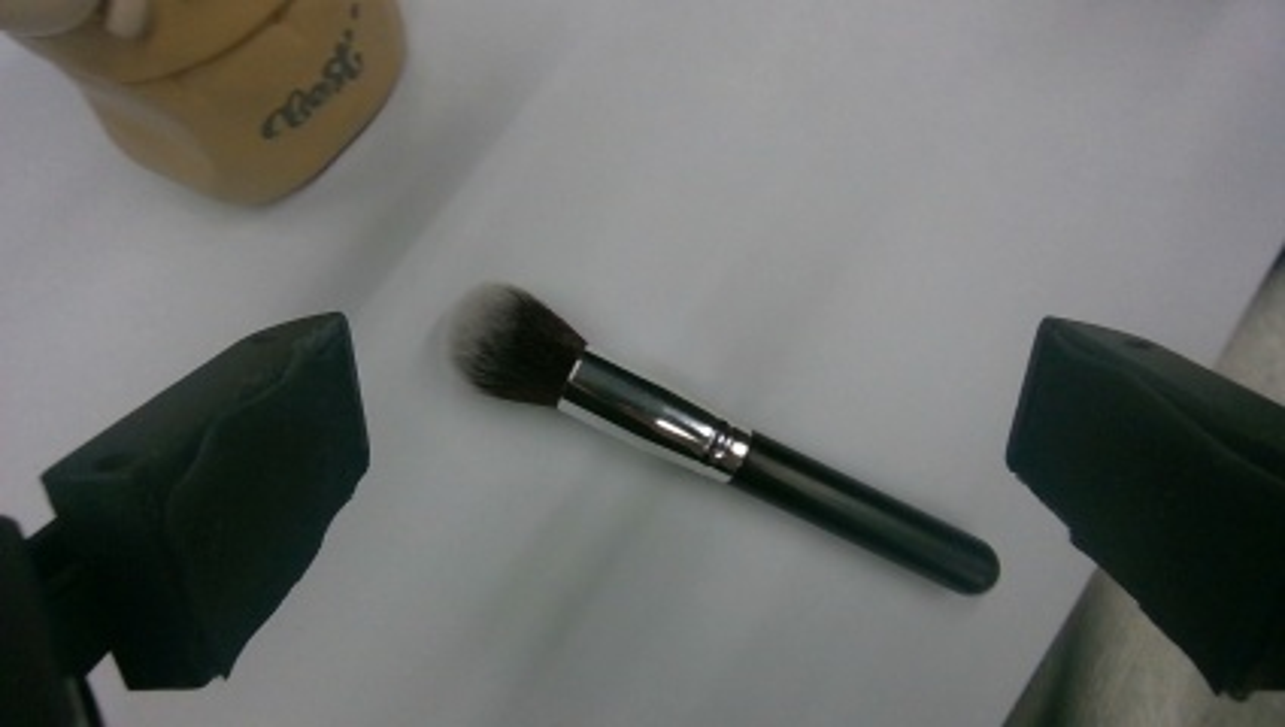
Tip to tip, the black handle located at (783, 477) measures about 8cm.
Seen from the camera, the makeup brush located at (522, 355) lies at a depth of 17cm.
